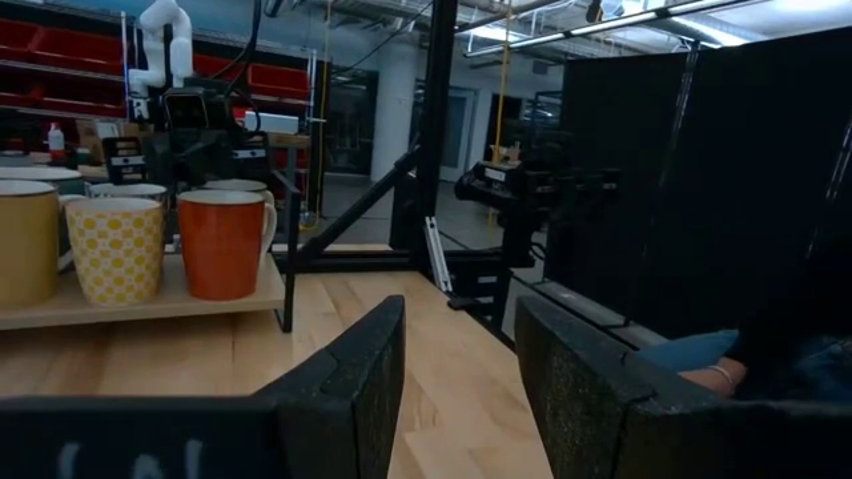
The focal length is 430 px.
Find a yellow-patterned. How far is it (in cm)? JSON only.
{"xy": [113, 224], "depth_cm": 43.1}
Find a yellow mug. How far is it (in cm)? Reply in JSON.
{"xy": [31, 201], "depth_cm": 42.1}
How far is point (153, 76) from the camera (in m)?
2.55
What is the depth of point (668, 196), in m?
2.52
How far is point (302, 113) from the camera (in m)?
4.31
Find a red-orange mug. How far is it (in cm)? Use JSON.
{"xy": [226, 218], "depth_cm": 47.2}
